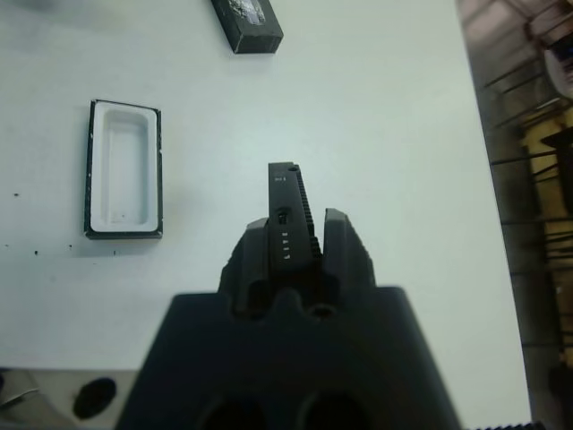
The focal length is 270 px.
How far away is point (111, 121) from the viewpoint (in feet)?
0.702

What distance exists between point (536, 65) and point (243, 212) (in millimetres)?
3974

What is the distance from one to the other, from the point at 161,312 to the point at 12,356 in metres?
0.094

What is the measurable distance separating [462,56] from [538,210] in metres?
2.472

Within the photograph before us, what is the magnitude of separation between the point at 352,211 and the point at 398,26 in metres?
0.361

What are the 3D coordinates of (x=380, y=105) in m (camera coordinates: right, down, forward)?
(0.126, -0.184, 0.391)

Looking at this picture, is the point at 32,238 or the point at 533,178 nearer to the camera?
the point at 32,238

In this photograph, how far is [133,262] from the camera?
212 millimetres

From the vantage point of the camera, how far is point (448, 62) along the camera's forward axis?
504 millimetres

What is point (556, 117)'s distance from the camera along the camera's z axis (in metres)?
2.119

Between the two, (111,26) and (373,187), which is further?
(373,187)

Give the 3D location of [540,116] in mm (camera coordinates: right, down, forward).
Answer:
(2112, -984, 2237)

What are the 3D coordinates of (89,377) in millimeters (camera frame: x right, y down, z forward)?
(-145, 104, 185)

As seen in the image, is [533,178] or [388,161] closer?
[388,161]

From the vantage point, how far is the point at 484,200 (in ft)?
1.567

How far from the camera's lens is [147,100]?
0.239 m

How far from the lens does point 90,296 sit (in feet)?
0.638

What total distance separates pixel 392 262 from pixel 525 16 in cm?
459.0

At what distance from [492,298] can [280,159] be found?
418 millimetres

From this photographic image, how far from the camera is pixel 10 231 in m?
0.179

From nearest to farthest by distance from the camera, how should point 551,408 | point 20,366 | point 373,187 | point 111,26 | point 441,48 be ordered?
point 20,366
point 111,26
point 373,187
point 441,48
point 551,408

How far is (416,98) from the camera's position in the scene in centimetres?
43.5

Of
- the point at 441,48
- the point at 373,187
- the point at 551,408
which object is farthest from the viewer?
the point at 551,408
